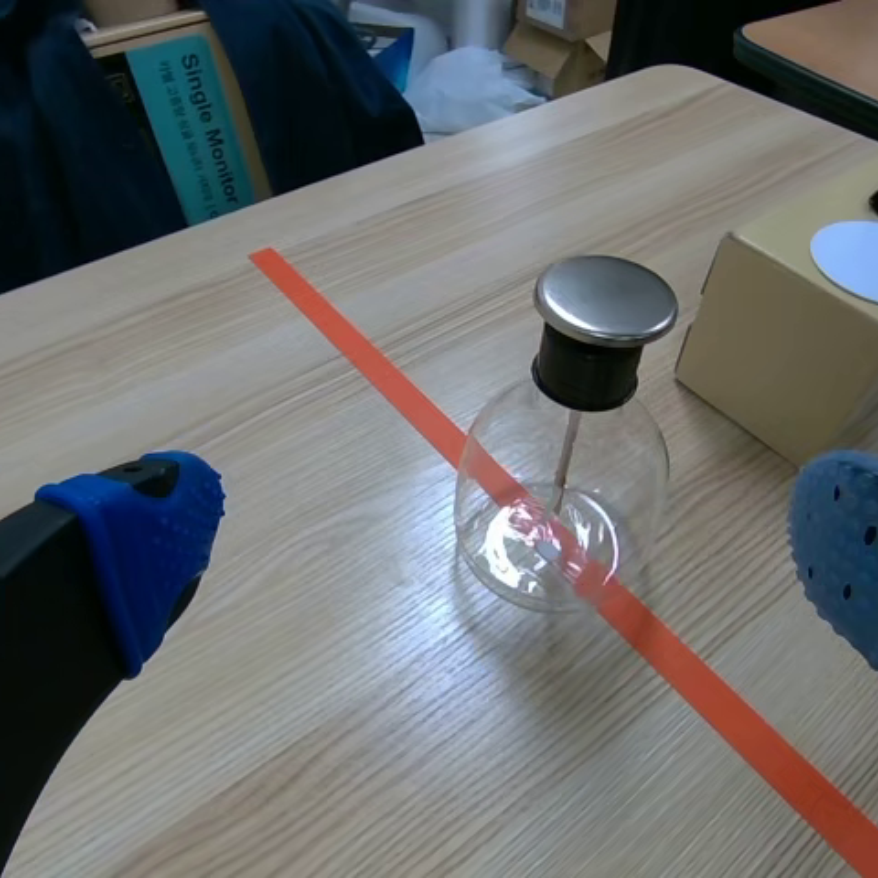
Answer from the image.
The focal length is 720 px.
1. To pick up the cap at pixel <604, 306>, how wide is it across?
about 4.1 centimetres
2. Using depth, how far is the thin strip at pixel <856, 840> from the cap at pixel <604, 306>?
about 22.7 centimetres
